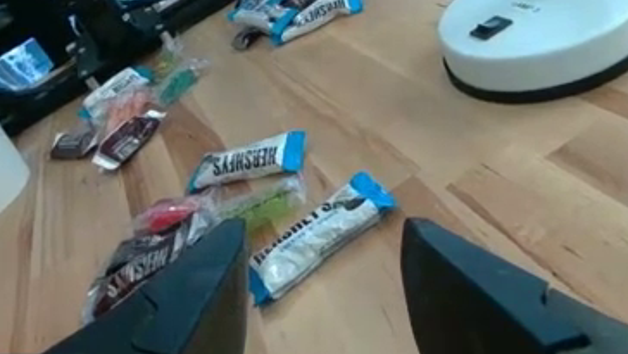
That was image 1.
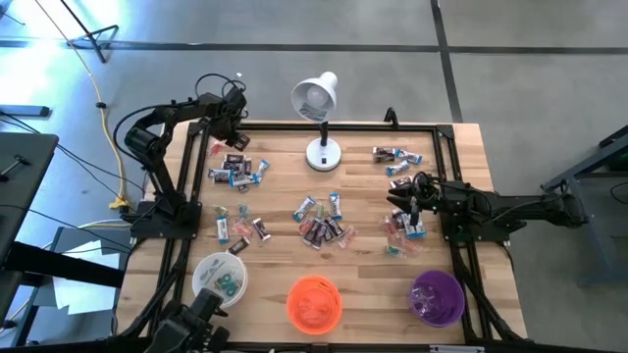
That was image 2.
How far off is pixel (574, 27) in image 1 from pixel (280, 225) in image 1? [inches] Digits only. 8
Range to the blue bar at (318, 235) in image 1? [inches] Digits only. 12
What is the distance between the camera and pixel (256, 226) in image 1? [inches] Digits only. 13
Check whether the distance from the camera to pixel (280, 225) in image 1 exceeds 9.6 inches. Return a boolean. True
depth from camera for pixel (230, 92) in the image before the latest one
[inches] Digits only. 20
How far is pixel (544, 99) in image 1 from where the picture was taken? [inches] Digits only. 13
